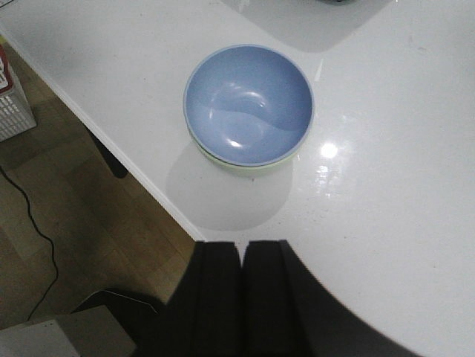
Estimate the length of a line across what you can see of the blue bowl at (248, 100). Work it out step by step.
Actual size ≈ 13.1 cm
Edge pixels: (184, 105), (312, 105)
Size in the image = 312 - 184 = 128 px
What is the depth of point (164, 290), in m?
1.121
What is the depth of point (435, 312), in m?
0.345
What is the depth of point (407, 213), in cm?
39.1
